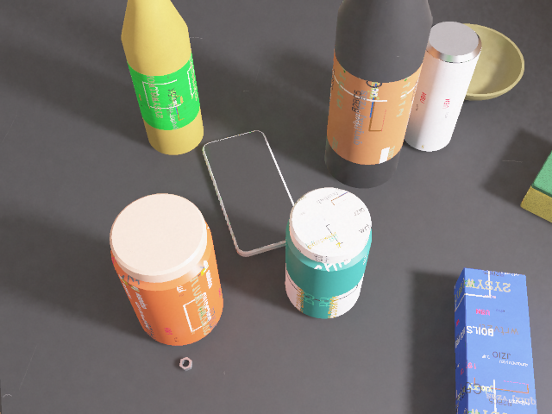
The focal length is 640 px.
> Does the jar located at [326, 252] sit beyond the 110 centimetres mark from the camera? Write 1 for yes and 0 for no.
0
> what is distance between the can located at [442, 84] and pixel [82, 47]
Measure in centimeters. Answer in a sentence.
The segment joining the can located at [442, 84] and pixel [82, 47] has a length of 43.1 centimetres.
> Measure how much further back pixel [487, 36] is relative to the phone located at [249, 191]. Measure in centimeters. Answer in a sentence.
With the phone located at [249, 191] set to zero depth, pixel [487, 36] sits at 10.1 centimetres.
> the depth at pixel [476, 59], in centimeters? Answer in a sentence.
The photo places pixel [476, 59] at a depth of 57.2 centimetres.
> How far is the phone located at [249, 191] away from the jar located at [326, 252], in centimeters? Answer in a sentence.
The distance of the phone located at [249, 191] from the jar located at [326, 252] is about 18.0 centimetres.
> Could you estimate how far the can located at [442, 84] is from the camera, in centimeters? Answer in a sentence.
The distance from the camera to the can located at [442, 84] is 58.7 centimetres.
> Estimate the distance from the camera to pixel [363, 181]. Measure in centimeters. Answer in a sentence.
The photo places pixel [363, 181] at a depth of 63.7 centimetres.
